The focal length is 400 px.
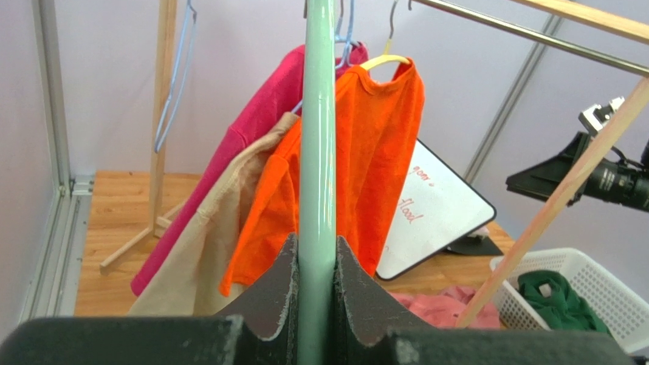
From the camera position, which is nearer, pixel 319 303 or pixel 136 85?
pixel 319 303

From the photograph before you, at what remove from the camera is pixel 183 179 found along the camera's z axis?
38.88 inches

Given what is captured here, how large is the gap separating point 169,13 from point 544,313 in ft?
2.754

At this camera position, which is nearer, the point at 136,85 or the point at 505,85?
the point at 136,85

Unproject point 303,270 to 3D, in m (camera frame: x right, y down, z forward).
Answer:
(-0.006, 0.026, 0.116)

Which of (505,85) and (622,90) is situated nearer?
(622,90)

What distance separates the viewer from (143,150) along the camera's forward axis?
0.941 metres

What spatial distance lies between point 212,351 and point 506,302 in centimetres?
90.2

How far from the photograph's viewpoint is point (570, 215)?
106.0cm

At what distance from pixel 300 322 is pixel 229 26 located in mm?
849

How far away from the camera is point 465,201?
2.952 ft

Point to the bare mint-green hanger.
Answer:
[318,109]

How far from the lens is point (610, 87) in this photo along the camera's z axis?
98.0 centimetres

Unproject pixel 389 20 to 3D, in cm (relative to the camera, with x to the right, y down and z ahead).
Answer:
(15.5, -39.0, 95.9)

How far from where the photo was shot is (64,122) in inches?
32.98

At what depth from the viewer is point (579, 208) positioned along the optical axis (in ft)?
3.412

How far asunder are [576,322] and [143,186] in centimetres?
97.2

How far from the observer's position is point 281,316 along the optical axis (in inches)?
2.99
